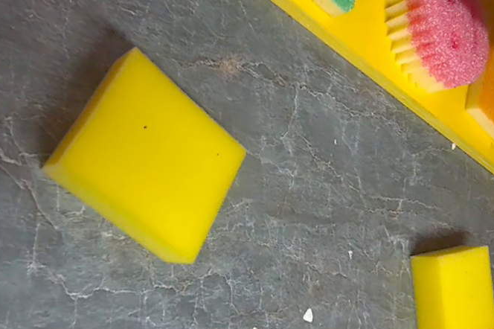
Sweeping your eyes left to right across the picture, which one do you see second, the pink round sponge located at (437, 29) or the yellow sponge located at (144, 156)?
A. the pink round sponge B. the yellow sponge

A

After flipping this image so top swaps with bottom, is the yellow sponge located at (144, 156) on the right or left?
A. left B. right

A

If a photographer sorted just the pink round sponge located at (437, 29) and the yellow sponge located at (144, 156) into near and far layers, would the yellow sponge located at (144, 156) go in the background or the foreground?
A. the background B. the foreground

B

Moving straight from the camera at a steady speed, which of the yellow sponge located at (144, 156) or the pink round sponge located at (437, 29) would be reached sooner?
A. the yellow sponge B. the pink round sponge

A

